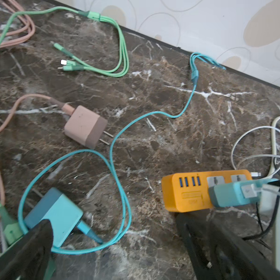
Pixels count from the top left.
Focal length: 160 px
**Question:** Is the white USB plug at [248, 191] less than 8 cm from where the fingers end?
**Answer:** No

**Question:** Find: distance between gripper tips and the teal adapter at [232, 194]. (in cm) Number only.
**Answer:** 16.1

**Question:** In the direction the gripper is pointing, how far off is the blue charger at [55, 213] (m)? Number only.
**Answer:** 0.056

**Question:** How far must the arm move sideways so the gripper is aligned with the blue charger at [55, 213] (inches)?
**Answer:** 3.1 to the left

